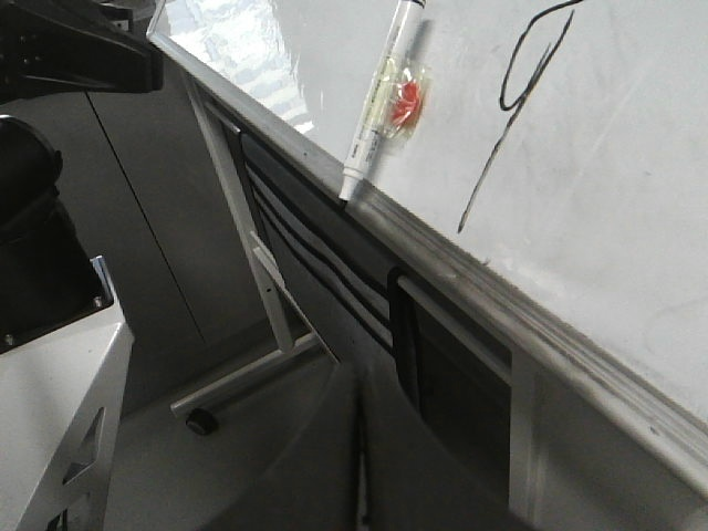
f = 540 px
Comparing how far pixel 29,128 and pixel 423,151 are from the camera, the farther is pixel 29,128.
The real-world distance between pixel 476,22 and pixel 272,174 is approximately 39 cm.
From pixel 29,128 to pixel 1,420 it is 22 cm.
The real-world distance between pixel 176,449 and pixel 423,151 is approximately 121 cm.
